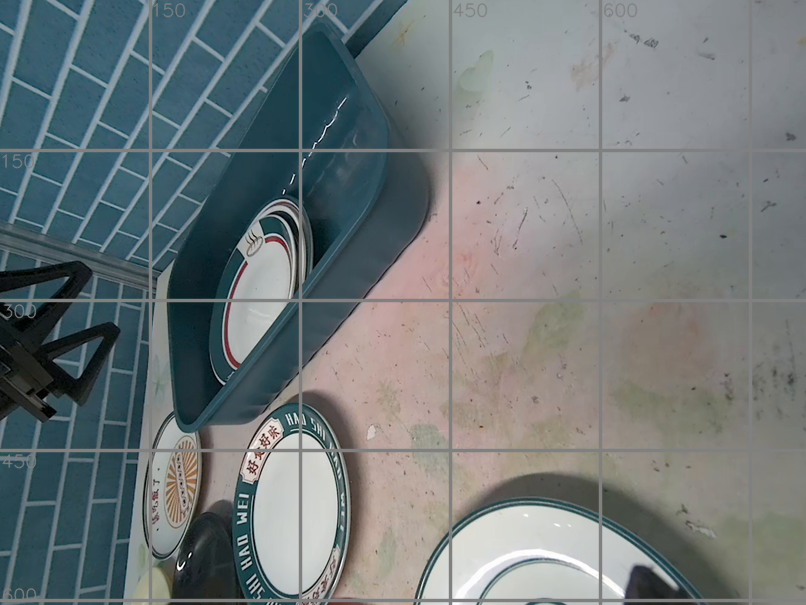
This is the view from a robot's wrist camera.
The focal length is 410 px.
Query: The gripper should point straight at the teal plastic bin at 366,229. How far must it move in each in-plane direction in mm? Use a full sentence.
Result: Relative to where the gripper currently aims, the teal plastic bin at 366,229 lies 32 millimeters left and 31 millimeters up.
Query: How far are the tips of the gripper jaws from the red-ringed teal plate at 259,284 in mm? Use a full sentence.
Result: Measured from the fingertips, the red-ringed teal plate at 259,284 is 440 millimeters away.
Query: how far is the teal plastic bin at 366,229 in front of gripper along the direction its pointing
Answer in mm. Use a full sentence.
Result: The forward distance from the fingertips along the gripper's pointing direction to the teal plastic bin at 366,229 is 244 millimeters.
